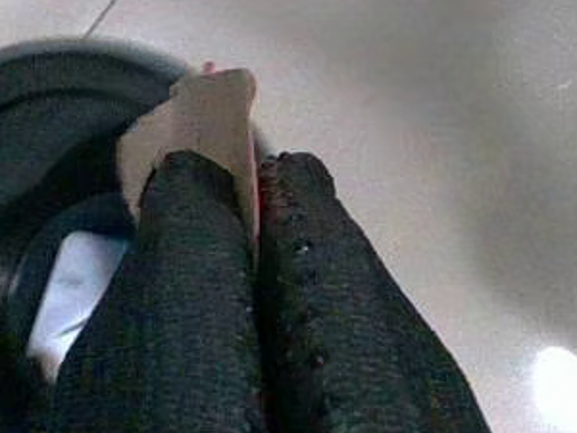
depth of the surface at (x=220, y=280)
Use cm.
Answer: 6.5
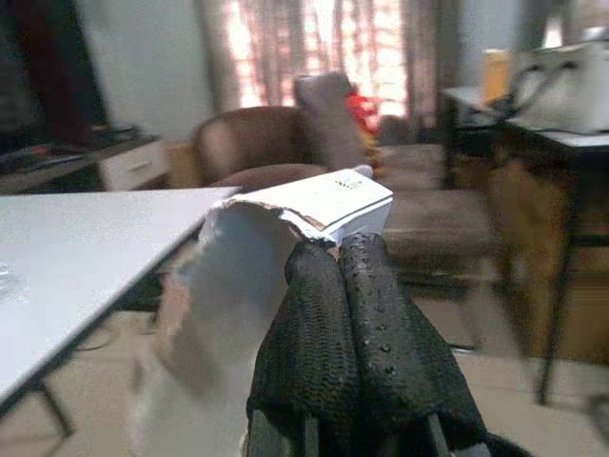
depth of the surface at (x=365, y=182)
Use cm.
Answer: 14.5
